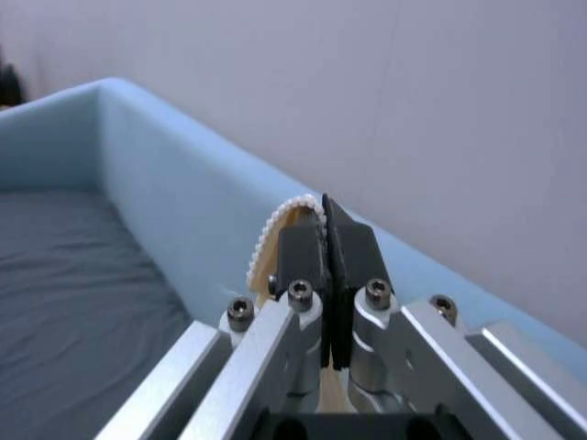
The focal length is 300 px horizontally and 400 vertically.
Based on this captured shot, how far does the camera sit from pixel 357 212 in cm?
67.7
